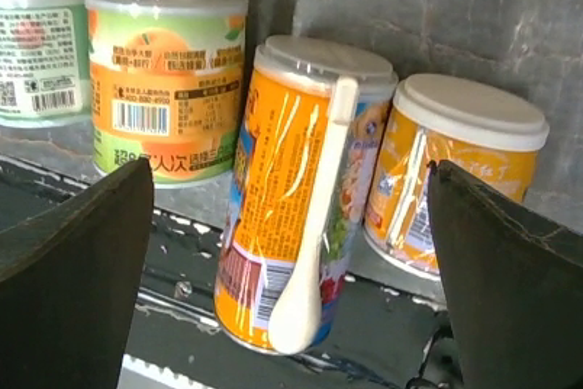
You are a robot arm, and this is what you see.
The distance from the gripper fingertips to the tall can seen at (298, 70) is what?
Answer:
It's 9.3 cm.
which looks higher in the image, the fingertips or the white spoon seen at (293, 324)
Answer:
In the image, the fingertips appear higher than the white spoon seen at (293, 324).
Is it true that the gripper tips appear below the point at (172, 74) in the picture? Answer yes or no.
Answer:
Yes.
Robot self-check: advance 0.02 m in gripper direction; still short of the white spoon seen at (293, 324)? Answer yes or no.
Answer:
No.
